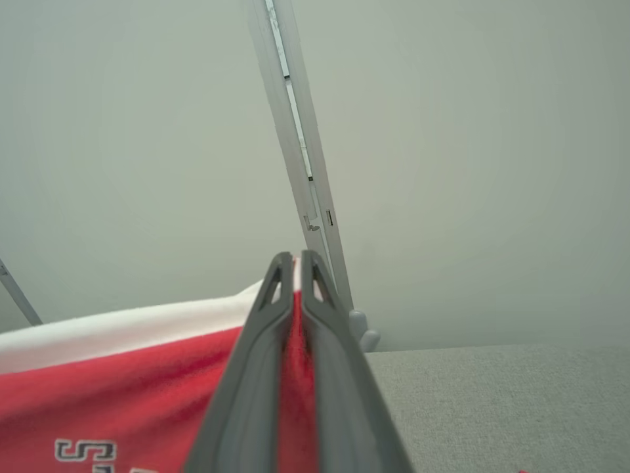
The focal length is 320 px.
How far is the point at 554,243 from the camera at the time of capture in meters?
0.523

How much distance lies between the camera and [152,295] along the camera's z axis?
27.06 inches

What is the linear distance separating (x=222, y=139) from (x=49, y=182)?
39.7 cm

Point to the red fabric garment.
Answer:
[63,394]

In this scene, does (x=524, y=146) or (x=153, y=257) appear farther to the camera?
(x=153, y=257)

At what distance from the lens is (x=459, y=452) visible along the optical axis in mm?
326

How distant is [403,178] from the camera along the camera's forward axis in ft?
1.694

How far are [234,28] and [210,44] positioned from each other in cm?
4.4

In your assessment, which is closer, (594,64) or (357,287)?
(594,64)

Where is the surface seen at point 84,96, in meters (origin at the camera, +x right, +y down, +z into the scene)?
(-0.405, -0.248, 0.522)

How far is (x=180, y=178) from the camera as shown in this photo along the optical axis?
56.7 centimetres

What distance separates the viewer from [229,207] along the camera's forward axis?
1.904 ft

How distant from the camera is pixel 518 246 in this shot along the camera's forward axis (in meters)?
0.533

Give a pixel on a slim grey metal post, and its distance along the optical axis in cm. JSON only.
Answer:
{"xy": [299, 151], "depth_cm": 52.2}

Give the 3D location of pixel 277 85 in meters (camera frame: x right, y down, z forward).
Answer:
(-0.057, -0.230, 0.485)

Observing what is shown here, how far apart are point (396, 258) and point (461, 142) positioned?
209 mm

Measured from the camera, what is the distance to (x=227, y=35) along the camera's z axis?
0.465 metres

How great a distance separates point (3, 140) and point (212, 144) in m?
0.456
